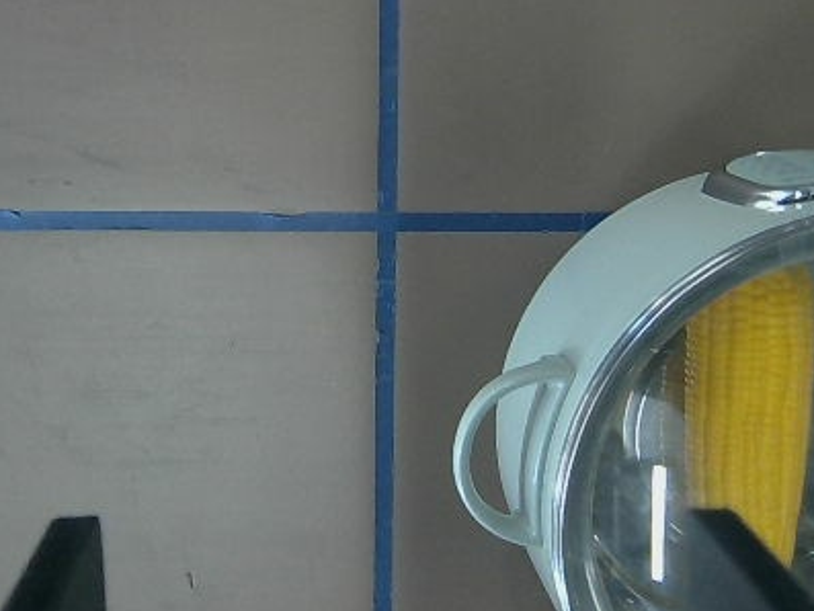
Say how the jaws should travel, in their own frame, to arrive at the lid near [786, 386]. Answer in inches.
In the end effector's own frame, reaching the lid near [786, 386] takes a move of 7.1 in to the right, 1.8 in down and 8.7 in forward.
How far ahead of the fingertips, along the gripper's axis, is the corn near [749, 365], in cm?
22.2 cm forward.
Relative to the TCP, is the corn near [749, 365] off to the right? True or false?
True.
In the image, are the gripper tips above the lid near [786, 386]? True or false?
False.
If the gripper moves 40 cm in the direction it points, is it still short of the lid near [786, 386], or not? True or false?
False.
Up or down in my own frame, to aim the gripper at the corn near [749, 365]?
For pointing at the corn near [749, 365], the required vertical shift in the gripper's own frame is down.
